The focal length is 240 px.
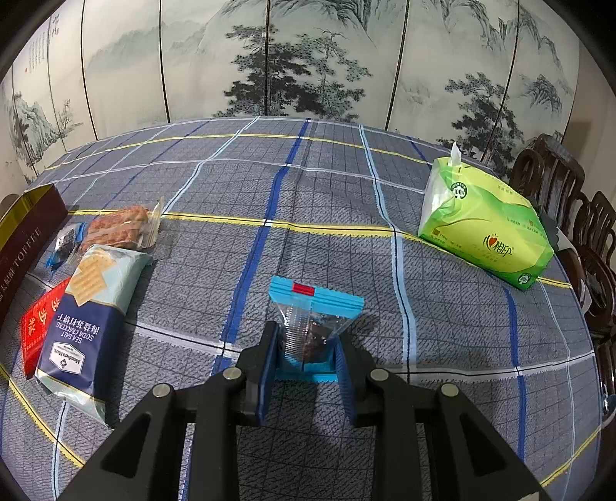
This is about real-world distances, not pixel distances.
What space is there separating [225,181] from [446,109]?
3.192ft

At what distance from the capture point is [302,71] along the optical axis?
2.107 feet

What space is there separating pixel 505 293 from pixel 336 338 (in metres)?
0.161

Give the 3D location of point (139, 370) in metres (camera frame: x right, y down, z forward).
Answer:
(-0.094, 0.060, 0.103)

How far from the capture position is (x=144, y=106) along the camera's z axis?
0.728 meters

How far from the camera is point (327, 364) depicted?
0.104 m

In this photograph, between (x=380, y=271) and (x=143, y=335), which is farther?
(x=380, y=271)

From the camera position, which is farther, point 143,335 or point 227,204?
point 227,204

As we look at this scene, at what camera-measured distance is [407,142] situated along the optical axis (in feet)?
1.235

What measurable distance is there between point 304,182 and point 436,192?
0.423 ft

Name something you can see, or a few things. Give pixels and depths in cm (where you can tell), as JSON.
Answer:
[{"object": "grey-blue checked cloth", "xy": [327, 193], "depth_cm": 22.1}, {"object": "green tissue pack", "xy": [485, 224], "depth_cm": 14.5}, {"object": "blue-edged clear packet", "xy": [314, 328]}]

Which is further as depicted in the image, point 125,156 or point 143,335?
point 125,156

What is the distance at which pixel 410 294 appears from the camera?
0.149 meters

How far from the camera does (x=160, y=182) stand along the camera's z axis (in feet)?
0.752

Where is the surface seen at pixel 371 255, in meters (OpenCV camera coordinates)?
(0.050, -0.008, 0.169)

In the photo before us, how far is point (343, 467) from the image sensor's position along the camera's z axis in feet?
0.265

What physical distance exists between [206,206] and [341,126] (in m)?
0.324

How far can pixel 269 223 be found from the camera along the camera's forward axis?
0.613 ft
